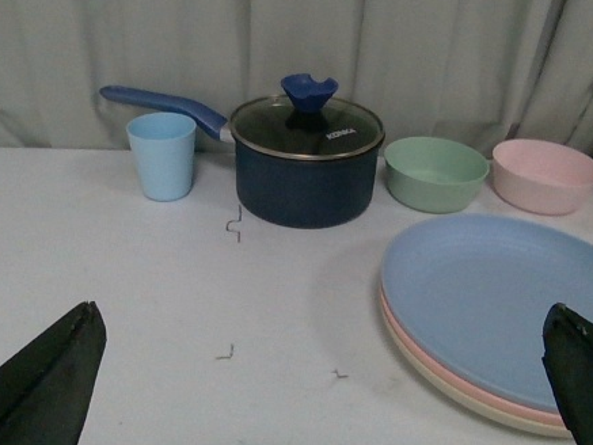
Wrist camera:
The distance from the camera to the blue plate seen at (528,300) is 0.493 m.
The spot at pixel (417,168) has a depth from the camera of 0.695 m.
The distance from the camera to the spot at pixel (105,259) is 0.521 m.
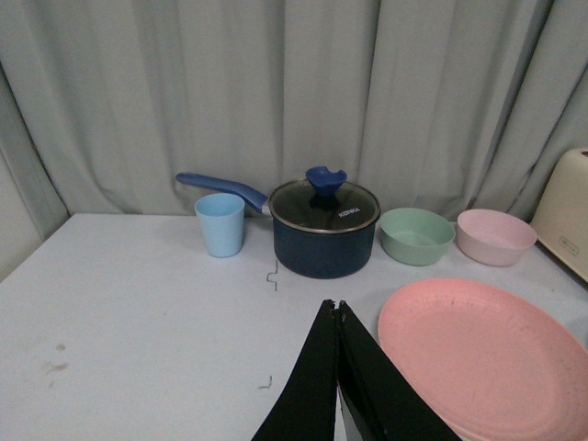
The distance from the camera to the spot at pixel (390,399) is 0.066 m.
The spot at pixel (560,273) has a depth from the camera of 0.572 m.
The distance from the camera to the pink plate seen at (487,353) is 0.426 m.
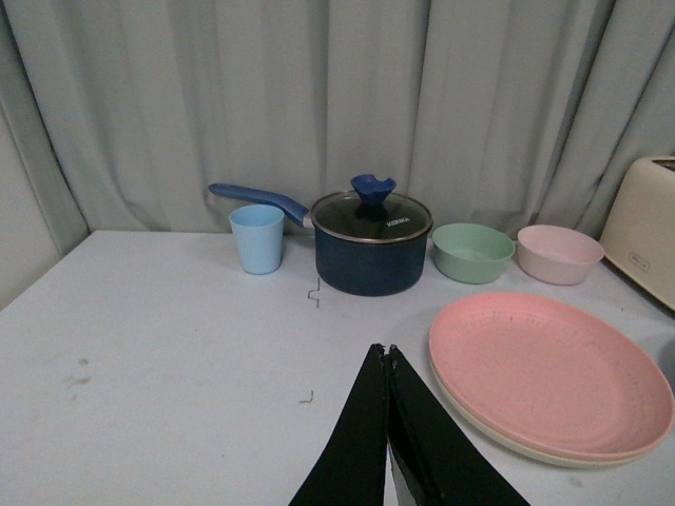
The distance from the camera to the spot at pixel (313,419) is 0.399 m.
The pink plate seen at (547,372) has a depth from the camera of 0.446 m.
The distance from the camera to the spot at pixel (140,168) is 0.639 m.
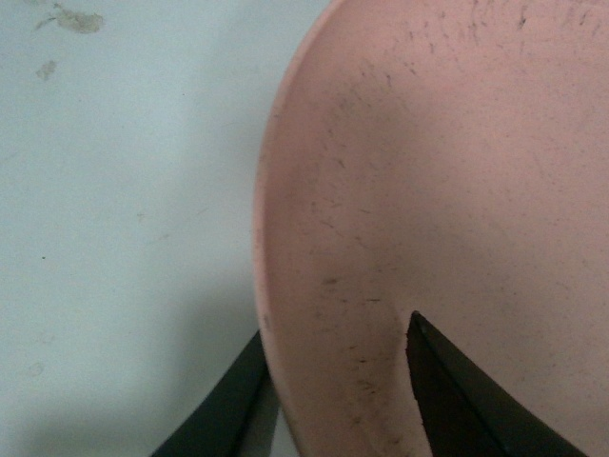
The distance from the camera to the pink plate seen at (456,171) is 0.119 m.
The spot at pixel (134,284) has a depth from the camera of 0.109 m.
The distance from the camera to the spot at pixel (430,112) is 0.125 m.
